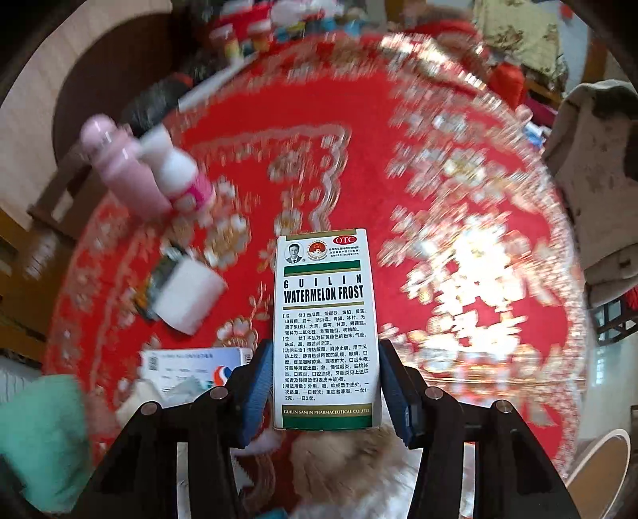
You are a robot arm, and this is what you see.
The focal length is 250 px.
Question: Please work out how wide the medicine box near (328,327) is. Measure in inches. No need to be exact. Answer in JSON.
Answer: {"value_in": 2}

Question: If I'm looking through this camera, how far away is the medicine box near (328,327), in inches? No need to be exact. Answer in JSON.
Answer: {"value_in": 4}

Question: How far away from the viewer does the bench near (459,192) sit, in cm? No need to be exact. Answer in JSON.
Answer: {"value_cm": 20}

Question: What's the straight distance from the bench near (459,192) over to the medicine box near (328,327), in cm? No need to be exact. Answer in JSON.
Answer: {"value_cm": 19}

